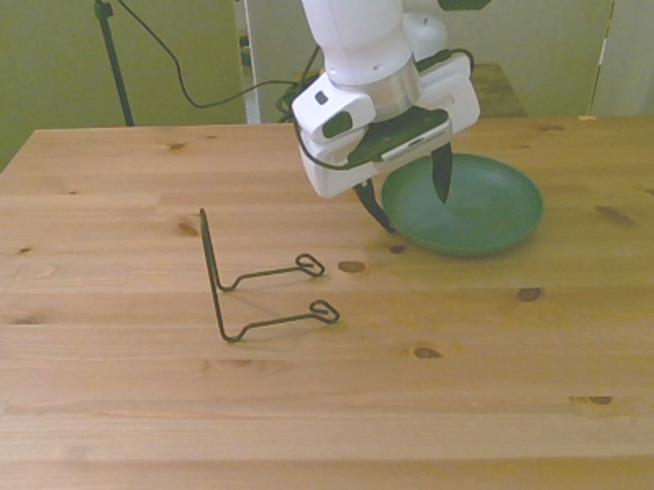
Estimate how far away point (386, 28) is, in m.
0.571
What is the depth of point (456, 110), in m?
0.683
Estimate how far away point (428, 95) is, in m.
0.659
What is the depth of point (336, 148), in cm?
65.8
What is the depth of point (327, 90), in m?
0.637
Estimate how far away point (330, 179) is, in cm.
67.3
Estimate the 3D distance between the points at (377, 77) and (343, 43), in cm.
4.9
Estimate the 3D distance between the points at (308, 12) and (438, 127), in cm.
20.3
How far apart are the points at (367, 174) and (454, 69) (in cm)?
14.4
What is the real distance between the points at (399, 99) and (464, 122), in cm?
11.5
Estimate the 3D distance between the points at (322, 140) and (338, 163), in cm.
4.9
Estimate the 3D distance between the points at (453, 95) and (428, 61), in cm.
4.7
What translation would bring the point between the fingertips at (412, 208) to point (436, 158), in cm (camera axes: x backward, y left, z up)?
4.6, -2.1, 6.0
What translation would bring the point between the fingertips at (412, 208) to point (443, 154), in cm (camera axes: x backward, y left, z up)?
4.5, -2.9, 6.4
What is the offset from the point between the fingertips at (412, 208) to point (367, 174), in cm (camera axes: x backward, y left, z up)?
6.8, 5.8, 4.2
